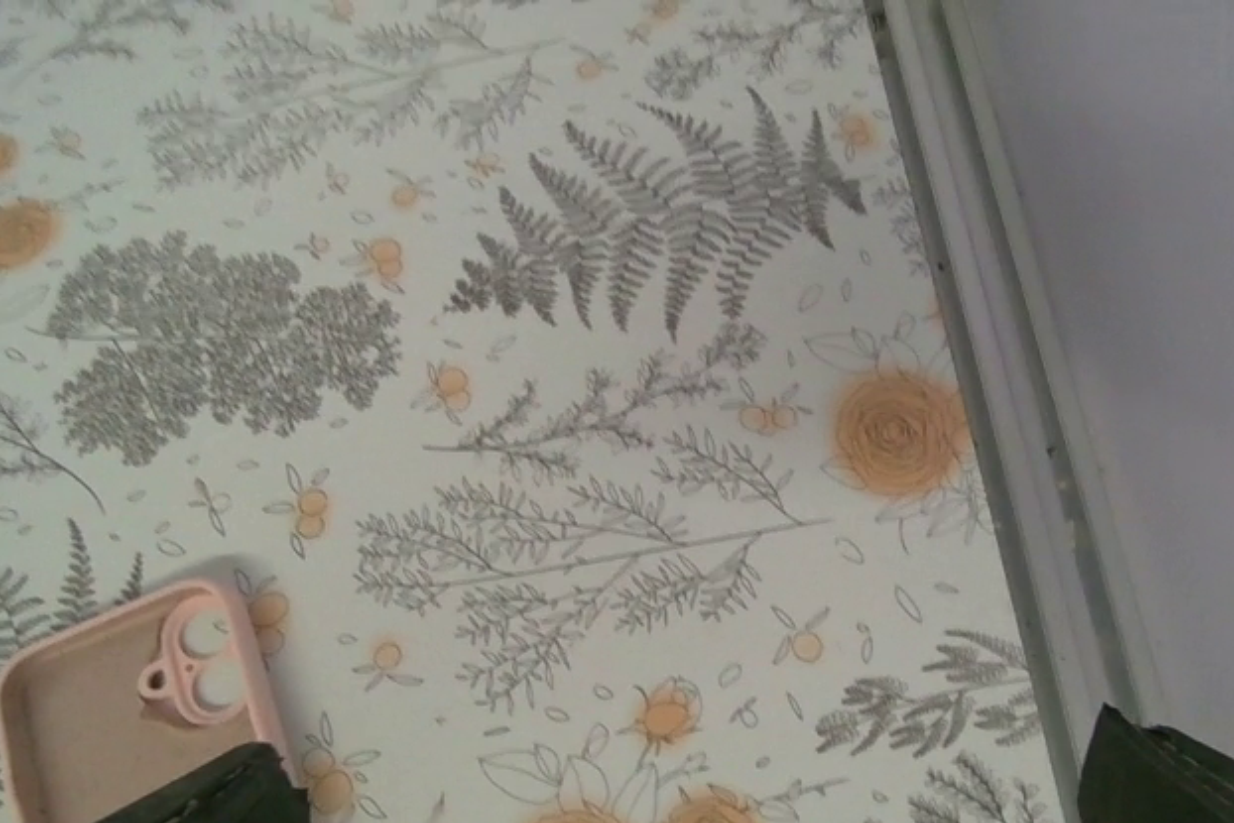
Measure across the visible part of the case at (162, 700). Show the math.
True size ~ 7.9 cm
Edge pixels: (3, 750), (265, 669)
Size in pixels = sqrt((265 - 3)**2 + (750 - 669)**2) = 274 px
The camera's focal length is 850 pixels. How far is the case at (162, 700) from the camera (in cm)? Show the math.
Distance = focal length * true size / size in pixels = 850 * 7.9 / 274 = 24.5 cm
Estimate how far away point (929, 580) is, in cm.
27.2
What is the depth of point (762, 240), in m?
0.31
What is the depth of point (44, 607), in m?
0.27
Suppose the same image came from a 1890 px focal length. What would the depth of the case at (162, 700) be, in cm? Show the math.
Distance = focal length * true size / size in pixels = 1890 * 7.9 / 274 = 54.5 cm
